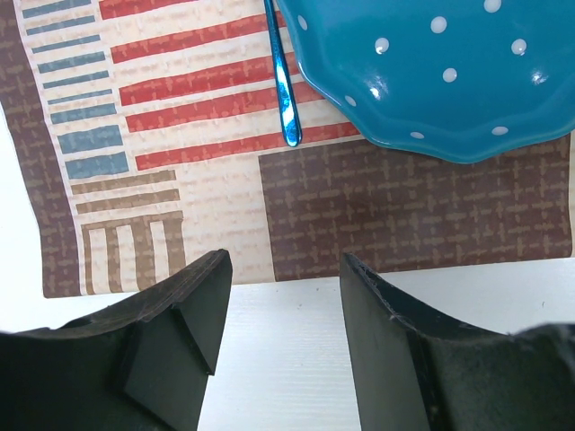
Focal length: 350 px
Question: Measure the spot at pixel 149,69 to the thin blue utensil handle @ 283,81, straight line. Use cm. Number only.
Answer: 8.5

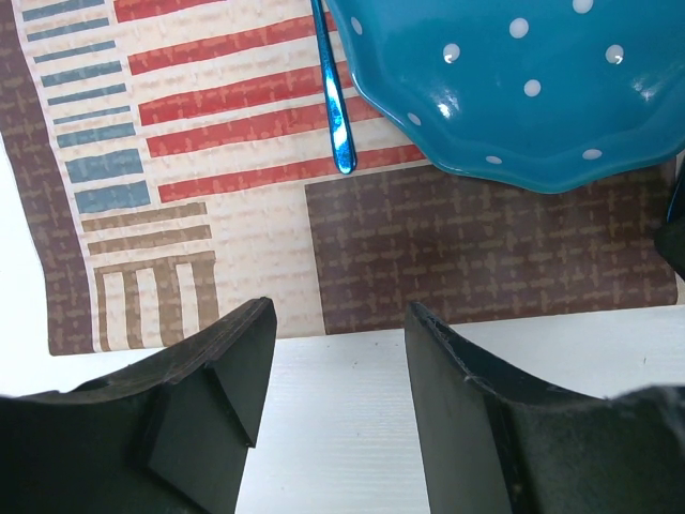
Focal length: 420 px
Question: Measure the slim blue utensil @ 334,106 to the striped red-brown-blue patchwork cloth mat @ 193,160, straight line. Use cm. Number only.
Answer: 8.2

